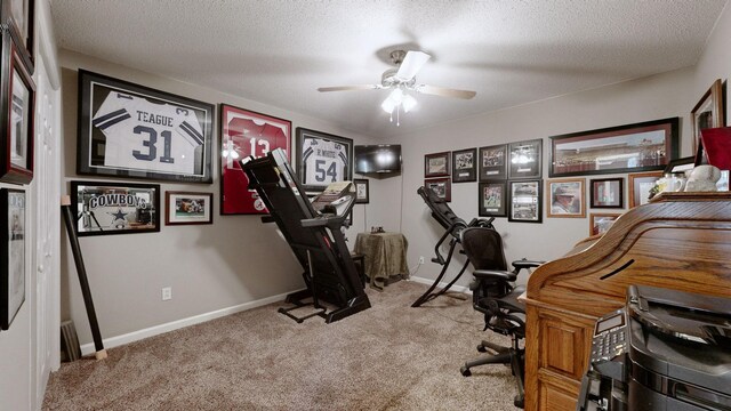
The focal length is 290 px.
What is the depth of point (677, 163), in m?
2.104
